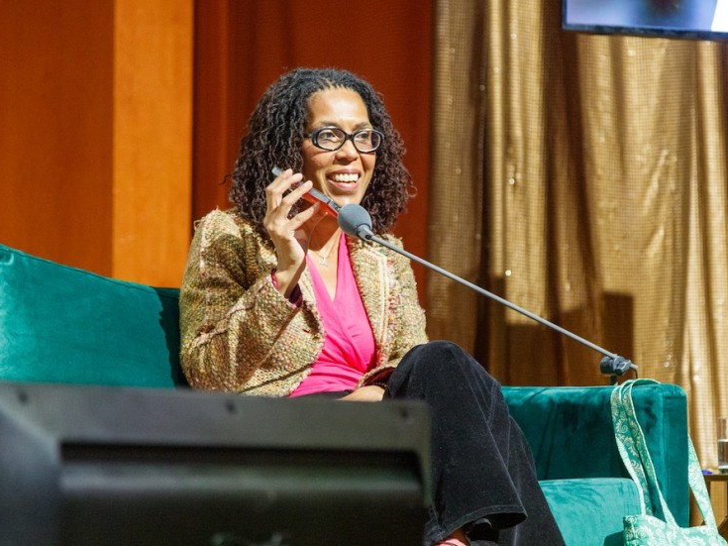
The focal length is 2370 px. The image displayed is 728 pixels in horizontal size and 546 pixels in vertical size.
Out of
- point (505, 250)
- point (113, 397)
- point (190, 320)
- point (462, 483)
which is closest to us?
point (113, 397)

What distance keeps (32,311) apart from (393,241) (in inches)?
40.8

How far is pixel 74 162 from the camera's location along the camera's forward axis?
20.4ft

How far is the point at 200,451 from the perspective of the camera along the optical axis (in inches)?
57.9

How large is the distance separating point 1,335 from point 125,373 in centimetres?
40

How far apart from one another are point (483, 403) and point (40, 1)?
315 cm

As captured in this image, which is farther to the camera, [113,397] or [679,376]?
[679,376]

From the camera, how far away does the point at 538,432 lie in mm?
4385

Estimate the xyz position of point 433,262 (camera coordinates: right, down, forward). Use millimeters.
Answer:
(170, -27, 5800)

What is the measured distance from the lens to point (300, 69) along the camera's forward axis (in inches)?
181

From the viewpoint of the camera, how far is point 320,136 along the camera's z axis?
4.31 metres

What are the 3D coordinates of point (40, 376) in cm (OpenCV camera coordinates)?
(-52, 17, 382)

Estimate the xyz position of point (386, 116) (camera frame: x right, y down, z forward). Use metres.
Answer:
(0.04, -0.31, 4.65)

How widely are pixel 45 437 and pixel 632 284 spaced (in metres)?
4.71

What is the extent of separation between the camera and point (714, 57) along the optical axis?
6.15 meters

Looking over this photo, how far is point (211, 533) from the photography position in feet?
4.81

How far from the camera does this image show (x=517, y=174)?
5.92 meters

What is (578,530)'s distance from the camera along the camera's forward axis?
12.4 feet

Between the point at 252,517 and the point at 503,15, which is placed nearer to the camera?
the point at 252,517

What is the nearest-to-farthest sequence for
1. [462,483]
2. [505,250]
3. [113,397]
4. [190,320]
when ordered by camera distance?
[113,397] → [462,483] → [190,320] → [505,250]

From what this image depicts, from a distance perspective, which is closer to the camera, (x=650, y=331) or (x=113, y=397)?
(x=113, y=397)

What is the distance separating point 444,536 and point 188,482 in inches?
63.0

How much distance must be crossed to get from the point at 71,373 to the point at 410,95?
240 cm
